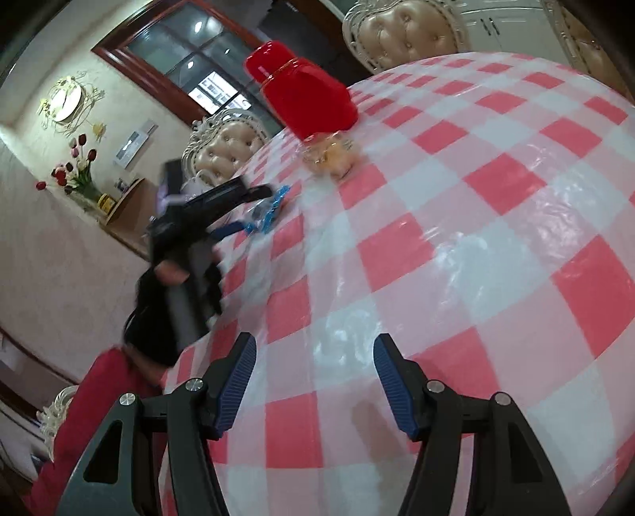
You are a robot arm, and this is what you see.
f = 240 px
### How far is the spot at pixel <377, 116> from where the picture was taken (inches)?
13.2

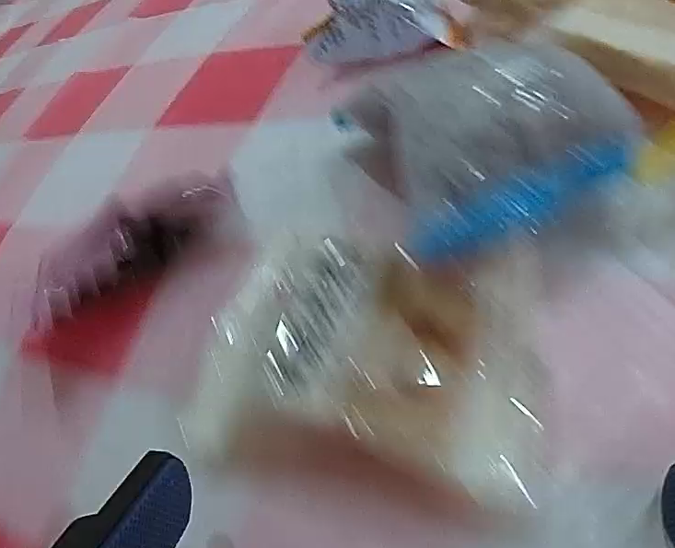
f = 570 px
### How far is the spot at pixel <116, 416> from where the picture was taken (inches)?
5.8

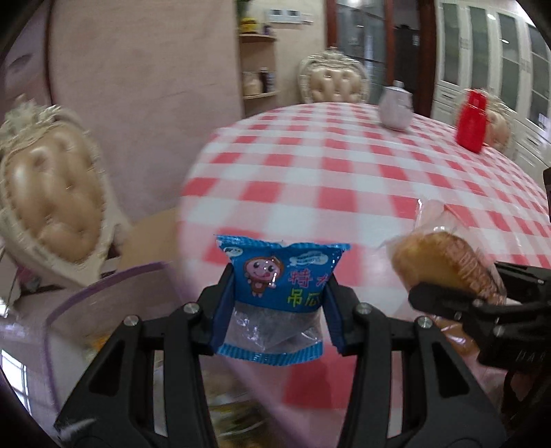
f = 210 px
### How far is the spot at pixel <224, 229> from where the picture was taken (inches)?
9.8

